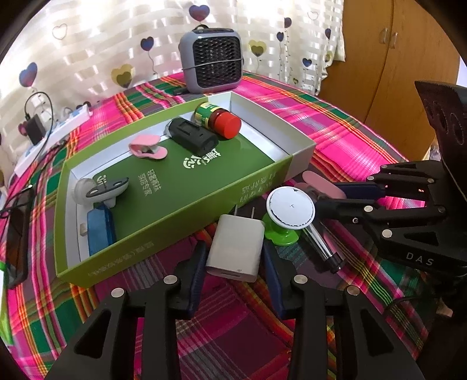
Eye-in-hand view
The straight-line distance between the blue case at (101, 231) and the pink clip at (147, 148) is 10.1 cm.
In reality, the white rectangular plug adapter is 3.1 cm wide.
Of the blue case and the pink clip, the one farther from the camera is the pink clip.
The white rectangular plug adapter at (235, 248) lies at a distance from the grey desk fan at (212, 60) of about 30.4 cm.
